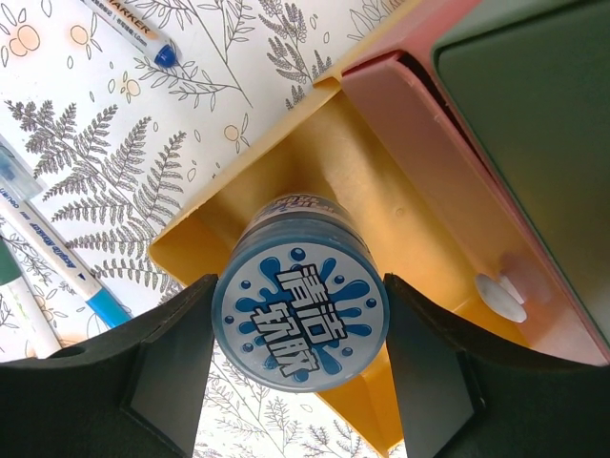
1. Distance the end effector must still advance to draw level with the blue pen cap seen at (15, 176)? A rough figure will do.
7 centimeters from the fingertips.
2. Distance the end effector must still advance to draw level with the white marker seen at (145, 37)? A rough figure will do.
11 centimeters from the fingertips.
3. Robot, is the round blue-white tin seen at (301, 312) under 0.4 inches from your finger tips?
no
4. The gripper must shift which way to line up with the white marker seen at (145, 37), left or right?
My answer: left.
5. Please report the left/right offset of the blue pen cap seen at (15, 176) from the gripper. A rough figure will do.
Around 15 centimeters left.
